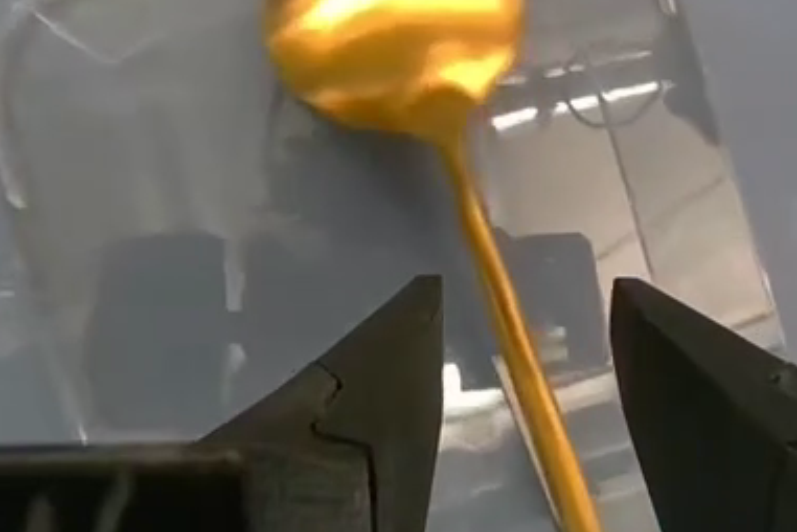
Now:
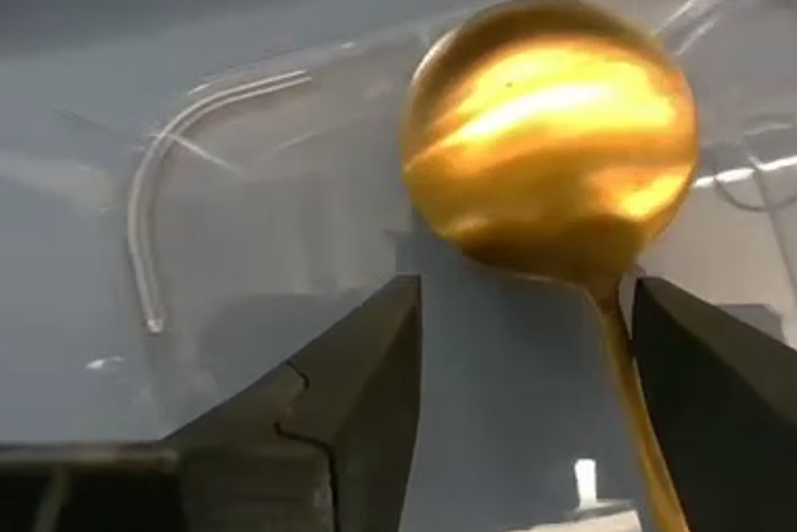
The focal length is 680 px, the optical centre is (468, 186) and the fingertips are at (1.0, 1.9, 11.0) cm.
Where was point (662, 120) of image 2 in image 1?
[494, 4]
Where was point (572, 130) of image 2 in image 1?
[416, 11]
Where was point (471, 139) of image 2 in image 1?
[328, 16]
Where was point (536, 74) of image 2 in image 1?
out of view
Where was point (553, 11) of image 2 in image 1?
out of view
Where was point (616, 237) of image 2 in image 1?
[458, 97]
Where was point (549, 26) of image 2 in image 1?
out of view
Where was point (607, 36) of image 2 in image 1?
out of view
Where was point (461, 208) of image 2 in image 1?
[321, 78]
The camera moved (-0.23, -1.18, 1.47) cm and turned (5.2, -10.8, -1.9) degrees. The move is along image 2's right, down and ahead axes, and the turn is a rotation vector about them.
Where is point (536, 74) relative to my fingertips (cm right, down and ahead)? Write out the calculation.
Match in image 1: out of view, so can't triangulate
Depth by eye: about 9.7 cm
Right of the camera = (x - centre x) * depth / focal length = (536 - 468) * 9.7 / 680 = 1.0 cm
Down from the camera = (y - centre y) * depth / focal length = (74 - 186) * 9.7 / 680 = -1.6 cm
From the fingertips = (right, down, depth) - fingertips = (1.0, -1.6, 9.7) - (1.0, 1.9, 11.0) = (0.0, -3.5, -1.3) cm
Would closing now pinch that exact spot? no
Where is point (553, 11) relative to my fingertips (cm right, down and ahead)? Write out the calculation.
Match in image 1: out of view, so can't triangulate
Depth by eye: about 10.1 cm
Right of the camera = (x - centre x) * depth / focal length = (553 - 468) * 10.1 / 680 = 1.3 cm
Down from the camera = (y - centre y) * depth / focal length = (11 - 186) * 10.1 / 680 = -2.6 cm
From the fingertips = (right, down, depth) - fingertips = (1.3, -2.6, 10.1) - (1.0, 1.9, 11.0) = (0.3, -4.5, -0.9) cm
Would closing now pinch that exact spot? no
